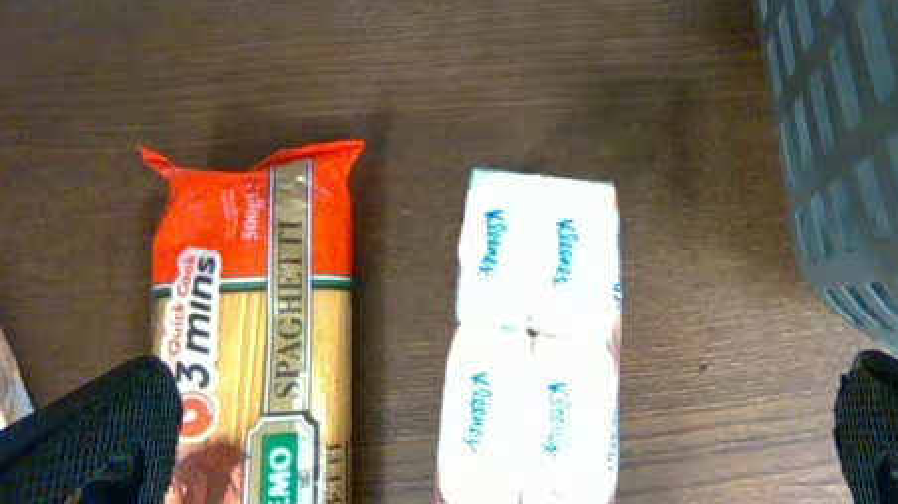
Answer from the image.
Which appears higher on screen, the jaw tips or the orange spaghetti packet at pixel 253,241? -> the orange spaghetti packet at pixel 253,241
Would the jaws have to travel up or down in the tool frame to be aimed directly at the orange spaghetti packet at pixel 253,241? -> down
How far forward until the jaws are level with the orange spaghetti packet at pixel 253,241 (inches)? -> 5.8
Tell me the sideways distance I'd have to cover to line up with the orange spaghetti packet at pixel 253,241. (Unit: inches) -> 4.3 left
